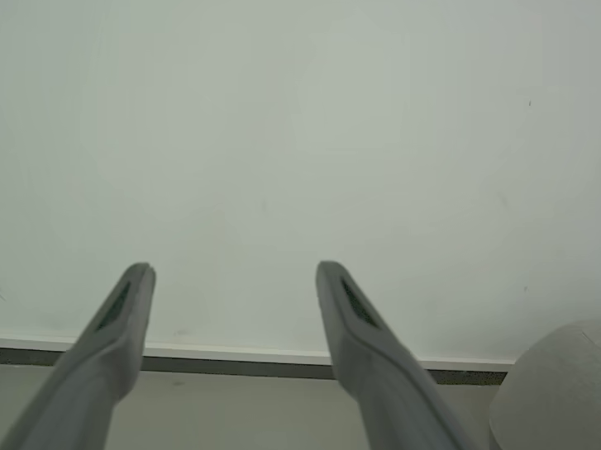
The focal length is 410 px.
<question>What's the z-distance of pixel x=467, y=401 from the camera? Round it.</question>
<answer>89 centimeters</answer>
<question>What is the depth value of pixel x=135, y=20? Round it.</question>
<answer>54 centimeters</answer>
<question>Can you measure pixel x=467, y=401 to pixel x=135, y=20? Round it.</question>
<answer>94 centimeters</answer>
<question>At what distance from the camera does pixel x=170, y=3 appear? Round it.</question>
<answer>54 centimeters</answer>
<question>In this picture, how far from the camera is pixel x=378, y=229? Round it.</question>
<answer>76 centimeters</answer>
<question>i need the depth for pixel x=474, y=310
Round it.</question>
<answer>88 centimeters</answer>
